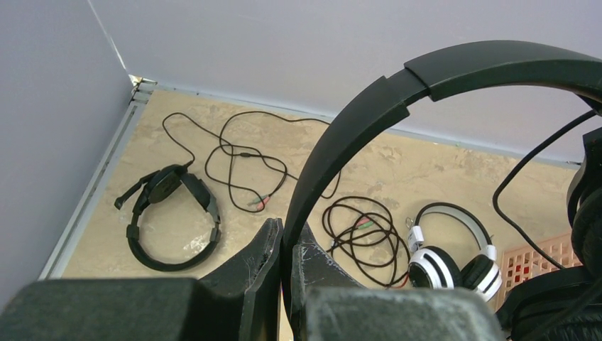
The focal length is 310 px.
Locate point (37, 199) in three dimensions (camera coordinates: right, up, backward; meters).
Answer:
(-0.459, -0.044, -0.517)

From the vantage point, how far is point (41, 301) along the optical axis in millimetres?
32

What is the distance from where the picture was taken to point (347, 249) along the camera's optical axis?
0.603 metres

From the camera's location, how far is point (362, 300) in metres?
0.032

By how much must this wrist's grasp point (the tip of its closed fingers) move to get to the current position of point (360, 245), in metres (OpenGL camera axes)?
(0.118, -0.119, -0.461)

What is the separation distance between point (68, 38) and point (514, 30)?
0.767 metres

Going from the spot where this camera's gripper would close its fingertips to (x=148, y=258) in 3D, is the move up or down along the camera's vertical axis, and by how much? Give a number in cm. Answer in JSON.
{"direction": "down", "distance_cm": 12.3}

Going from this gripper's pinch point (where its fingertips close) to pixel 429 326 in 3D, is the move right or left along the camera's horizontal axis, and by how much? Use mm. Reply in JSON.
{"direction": "right", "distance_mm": 20}

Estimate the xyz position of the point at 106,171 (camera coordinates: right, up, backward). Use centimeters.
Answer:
(-41.4, 0.4, -62.8)

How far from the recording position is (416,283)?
550mm

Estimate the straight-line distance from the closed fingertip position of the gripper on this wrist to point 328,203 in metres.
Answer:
0.499

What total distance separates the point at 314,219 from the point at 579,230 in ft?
1.701

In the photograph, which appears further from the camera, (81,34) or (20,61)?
(81,34)

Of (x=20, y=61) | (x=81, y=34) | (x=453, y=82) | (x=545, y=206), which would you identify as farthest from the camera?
(x=545, y=206)

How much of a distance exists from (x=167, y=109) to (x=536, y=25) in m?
0.732

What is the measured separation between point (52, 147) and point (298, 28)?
1.594 ft

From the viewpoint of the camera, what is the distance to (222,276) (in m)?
0.076

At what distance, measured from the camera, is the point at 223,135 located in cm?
68.7

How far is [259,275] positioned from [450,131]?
77.6 cm

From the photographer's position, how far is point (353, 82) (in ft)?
2.143

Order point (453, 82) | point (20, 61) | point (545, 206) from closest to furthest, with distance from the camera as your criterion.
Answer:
point (453, 82) < point (20, 61) < point (545, 206)

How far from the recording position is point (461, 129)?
73.8 centimetres

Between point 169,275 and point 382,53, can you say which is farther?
point 382,53

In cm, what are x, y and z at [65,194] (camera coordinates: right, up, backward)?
(-45.8, -4.0, -57.6)

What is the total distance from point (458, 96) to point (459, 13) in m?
0.200

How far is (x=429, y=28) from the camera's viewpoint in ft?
1.708

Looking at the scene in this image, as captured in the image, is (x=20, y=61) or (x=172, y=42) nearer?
(x=20, y=61)
